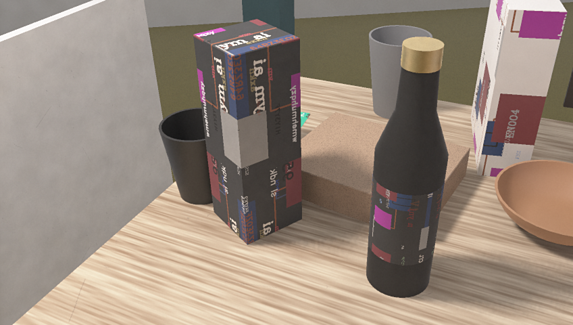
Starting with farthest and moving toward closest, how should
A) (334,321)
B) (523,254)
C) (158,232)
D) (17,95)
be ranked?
1. (17,95)
2. (158,232)
3. (523,254)
4. (334,321)

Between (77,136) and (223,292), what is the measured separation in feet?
1.779

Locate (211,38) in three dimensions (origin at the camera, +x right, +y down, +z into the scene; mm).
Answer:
(-68, -112, 502)

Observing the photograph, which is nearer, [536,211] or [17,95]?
[536,211]

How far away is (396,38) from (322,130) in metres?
0.211

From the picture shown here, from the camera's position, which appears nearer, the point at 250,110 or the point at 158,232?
the point at 250,110

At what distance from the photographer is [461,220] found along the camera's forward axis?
1.971 feet

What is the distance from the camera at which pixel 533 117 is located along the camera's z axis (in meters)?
0.619

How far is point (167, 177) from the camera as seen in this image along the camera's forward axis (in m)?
1.209

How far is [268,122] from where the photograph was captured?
1.704 feet

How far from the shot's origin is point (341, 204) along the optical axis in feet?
1.997

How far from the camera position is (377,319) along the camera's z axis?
48.6 centimetres

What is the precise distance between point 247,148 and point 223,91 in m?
0.058

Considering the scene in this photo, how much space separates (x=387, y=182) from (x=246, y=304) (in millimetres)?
172

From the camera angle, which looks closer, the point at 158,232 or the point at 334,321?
the point at 334,321

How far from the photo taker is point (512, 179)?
62.3 cm

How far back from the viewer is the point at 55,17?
2.818 feet

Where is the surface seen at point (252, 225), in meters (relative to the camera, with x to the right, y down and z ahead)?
(-0.035, 0.064, 0.566)

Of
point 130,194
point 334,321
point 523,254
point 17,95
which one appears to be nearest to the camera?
point 334,321

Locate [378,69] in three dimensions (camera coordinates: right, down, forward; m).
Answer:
(0.127, -0.128, 0.765)

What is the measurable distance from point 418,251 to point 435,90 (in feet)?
0.475

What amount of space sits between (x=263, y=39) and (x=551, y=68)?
0.314m

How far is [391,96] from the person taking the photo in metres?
0.777
